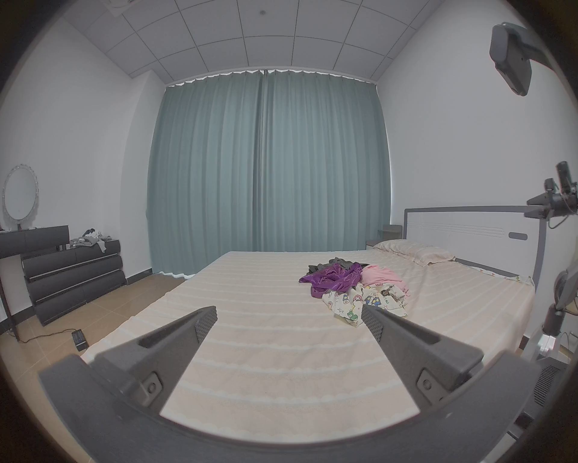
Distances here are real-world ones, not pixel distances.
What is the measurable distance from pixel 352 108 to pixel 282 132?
1057 millimetres

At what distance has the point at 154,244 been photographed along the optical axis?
173.1 centimetres

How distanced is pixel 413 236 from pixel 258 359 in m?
1.822

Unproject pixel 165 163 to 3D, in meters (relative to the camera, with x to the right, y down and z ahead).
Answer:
(-1.623, -0.895, 1.640)

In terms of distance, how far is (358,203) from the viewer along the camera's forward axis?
1821mm

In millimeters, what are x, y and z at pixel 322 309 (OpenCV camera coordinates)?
(126, 288, 531)

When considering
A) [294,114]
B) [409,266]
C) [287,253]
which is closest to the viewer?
[409,266]

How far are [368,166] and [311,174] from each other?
0.786 meters

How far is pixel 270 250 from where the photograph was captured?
178.9 centimetres

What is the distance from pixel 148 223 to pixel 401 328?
100.72 inches

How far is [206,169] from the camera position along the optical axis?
5.543 ft

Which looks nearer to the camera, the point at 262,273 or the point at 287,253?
the point at 262,273

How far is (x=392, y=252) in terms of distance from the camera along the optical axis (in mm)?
1274

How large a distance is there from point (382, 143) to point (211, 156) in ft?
7.335

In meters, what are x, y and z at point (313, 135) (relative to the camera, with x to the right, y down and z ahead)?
(0.309, -1.166, 1.707)

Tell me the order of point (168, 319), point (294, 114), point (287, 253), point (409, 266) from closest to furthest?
1. point (168, 319)
2. point (409, 266)
3. point (287, 253)
4. point (294, 114)

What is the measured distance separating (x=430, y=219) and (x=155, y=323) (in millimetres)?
2032

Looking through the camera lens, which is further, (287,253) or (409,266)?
(287,253)

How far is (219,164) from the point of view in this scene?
1690 mm

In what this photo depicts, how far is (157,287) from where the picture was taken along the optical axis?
1429 mm

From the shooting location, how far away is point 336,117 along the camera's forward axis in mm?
1699

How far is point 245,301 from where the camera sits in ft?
1.929
